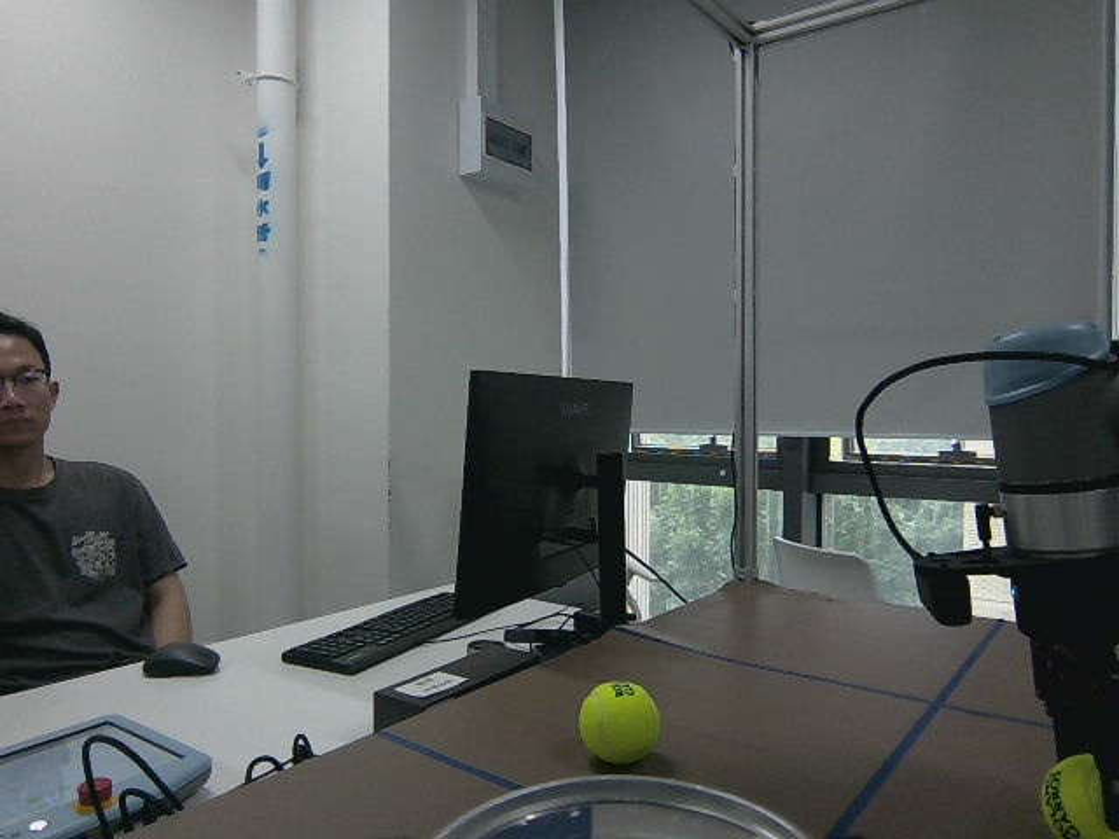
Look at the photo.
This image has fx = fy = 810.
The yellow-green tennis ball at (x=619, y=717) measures 2.6 inches across.
